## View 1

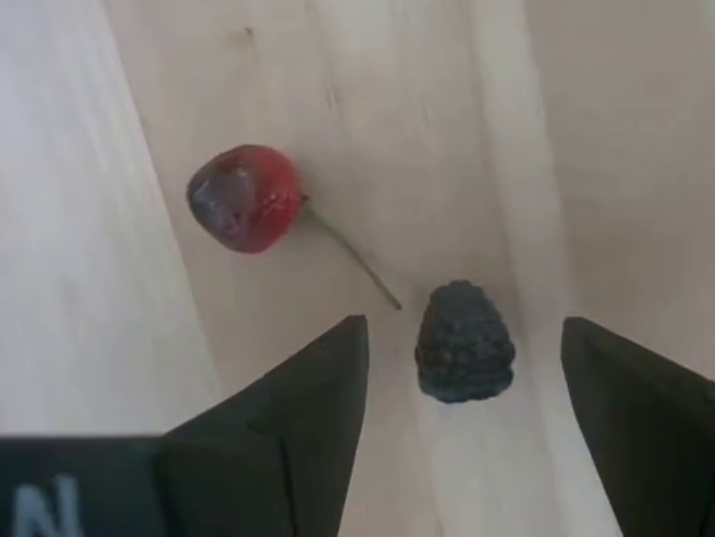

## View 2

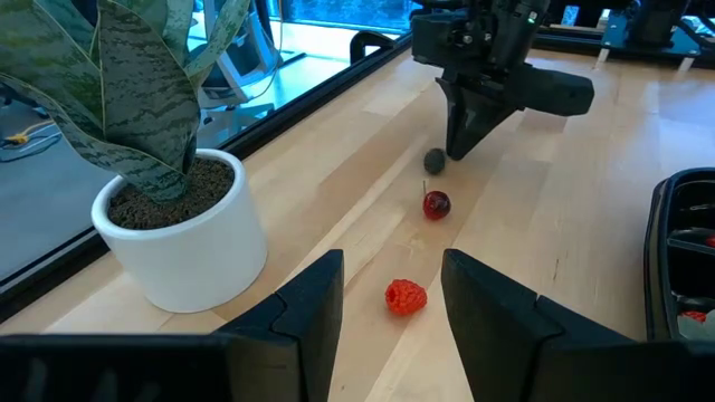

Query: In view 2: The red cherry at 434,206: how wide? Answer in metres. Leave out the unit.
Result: 0.023
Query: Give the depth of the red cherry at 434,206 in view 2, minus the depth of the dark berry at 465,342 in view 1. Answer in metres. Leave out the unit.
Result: 0.188
